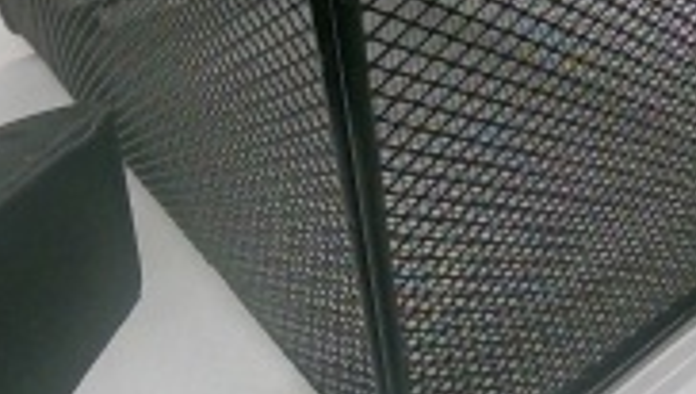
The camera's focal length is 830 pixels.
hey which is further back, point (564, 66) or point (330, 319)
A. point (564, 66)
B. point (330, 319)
B. point (330, 319)
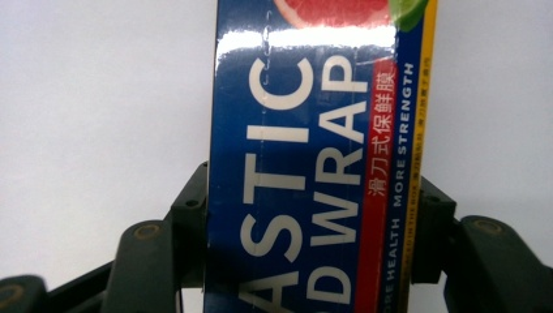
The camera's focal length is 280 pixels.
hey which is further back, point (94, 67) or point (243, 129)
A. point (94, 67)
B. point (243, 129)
A. point (94, 67)
